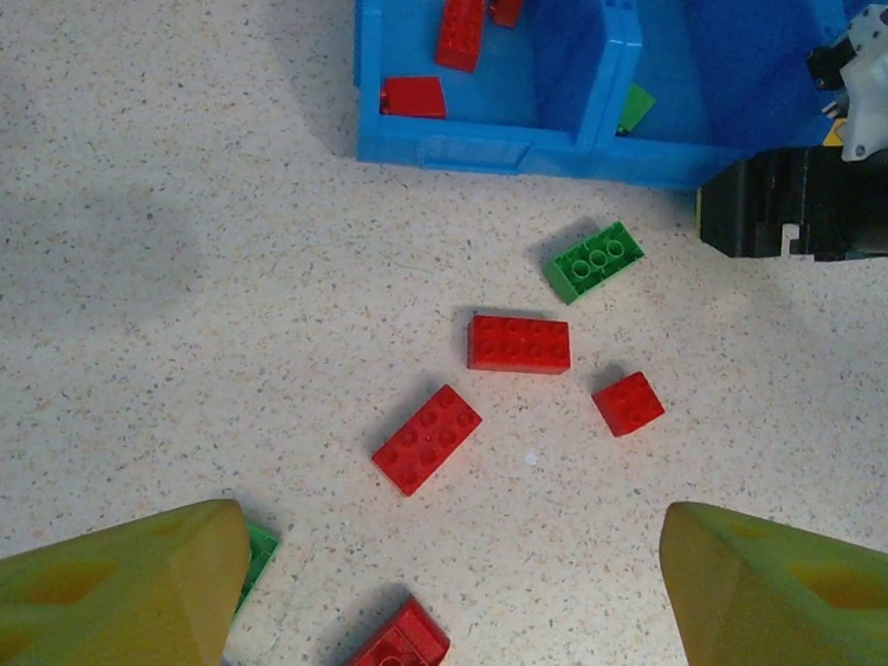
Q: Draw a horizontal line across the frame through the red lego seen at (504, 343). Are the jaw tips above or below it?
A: The jaw tips appear below the red lego seen at (504, 343) in the frame.
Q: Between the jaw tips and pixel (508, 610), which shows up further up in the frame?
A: In the frame, the jaw tips appear further up.
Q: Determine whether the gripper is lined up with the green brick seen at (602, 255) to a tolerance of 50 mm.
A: No.
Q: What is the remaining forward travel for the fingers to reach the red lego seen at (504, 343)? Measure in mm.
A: Estimated 234 mm.
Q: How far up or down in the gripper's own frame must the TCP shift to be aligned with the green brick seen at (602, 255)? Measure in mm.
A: Shift 50 mm down.
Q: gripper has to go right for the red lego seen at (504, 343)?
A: Yes.
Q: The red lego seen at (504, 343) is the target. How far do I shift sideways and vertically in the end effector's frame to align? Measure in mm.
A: It's 33 mm right and 89 mm down in the gripper's frame.
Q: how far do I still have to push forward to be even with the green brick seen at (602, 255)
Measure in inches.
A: Close to 11.4 in.
